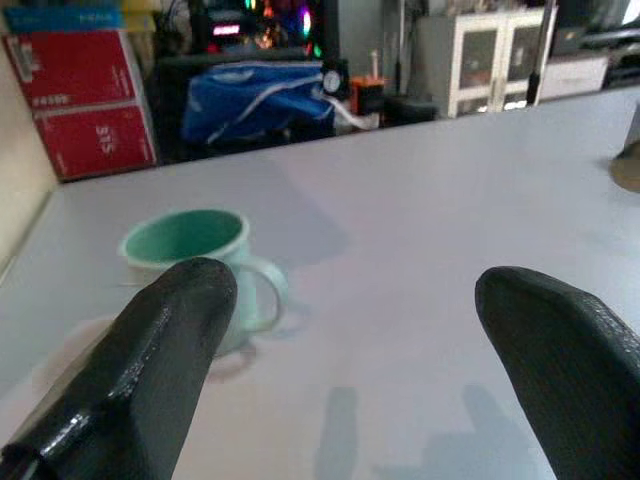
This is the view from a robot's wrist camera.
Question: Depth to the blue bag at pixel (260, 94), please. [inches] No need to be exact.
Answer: Somewhere near 29 inches.

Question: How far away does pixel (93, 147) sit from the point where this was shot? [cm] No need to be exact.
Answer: 65 centimeters from the camera.

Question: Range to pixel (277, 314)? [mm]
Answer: 264 millimeters from the camera.

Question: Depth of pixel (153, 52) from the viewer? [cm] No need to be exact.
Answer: 102 centimeters, roughly.

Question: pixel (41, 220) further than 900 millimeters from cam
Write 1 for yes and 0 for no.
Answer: 0

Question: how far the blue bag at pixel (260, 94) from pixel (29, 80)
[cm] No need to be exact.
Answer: Around 35 centimeters.

